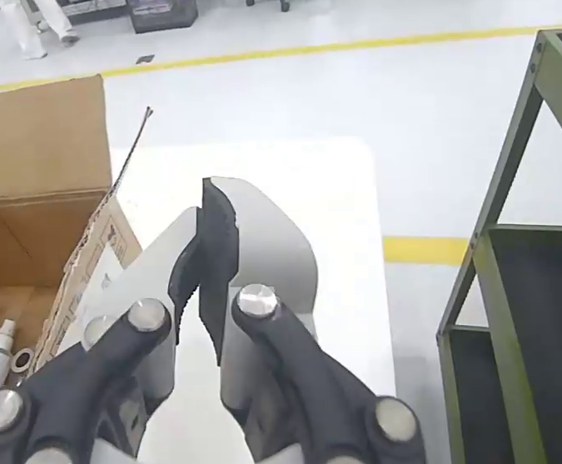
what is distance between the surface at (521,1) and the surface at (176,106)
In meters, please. 2.10 m
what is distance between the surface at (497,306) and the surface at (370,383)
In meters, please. 0.34 m
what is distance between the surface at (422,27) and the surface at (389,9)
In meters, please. 0.36 m
